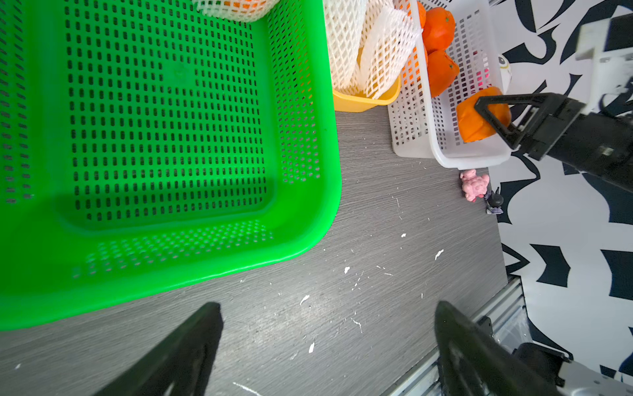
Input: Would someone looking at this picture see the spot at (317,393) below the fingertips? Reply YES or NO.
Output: YES.
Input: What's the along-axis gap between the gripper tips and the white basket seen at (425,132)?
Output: Roughly 10.1 inches.
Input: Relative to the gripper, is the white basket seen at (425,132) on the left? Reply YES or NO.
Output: NO
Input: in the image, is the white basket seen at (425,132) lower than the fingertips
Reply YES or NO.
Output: NO.
